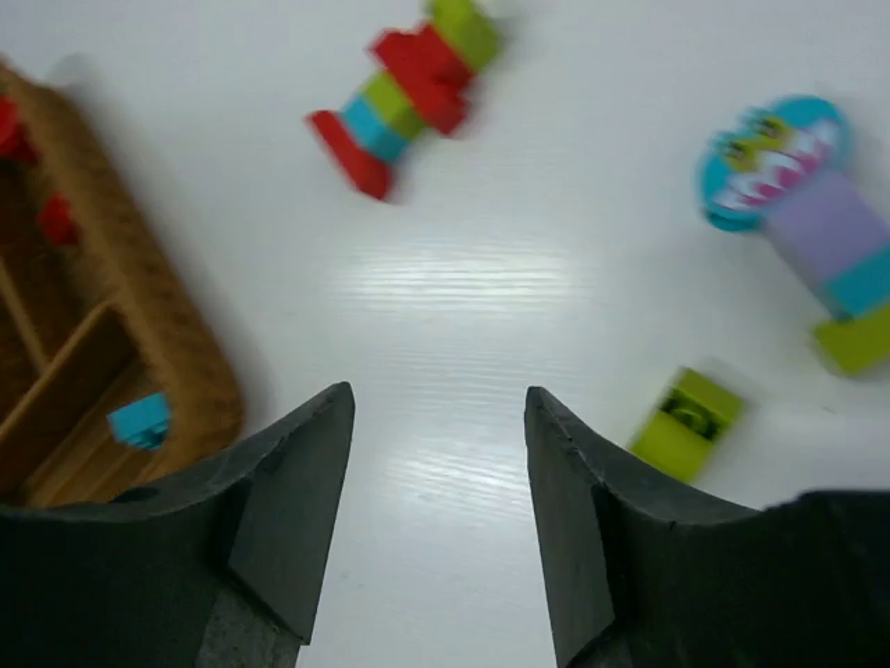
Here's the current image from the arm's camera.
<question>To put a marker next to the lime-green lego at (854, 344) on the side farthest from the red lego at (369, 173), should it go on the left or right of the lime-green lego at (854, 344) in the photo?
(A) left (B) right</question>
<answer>(B) right</answer>
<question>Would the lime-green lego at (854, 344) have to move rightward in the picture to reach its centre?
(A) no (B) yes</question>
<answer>(A) no</answer>
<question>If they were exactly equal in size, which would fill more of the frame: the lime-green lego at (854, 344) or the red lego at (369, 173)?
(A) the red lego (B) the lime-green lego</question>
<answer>(B) the lime-green lego</answer>
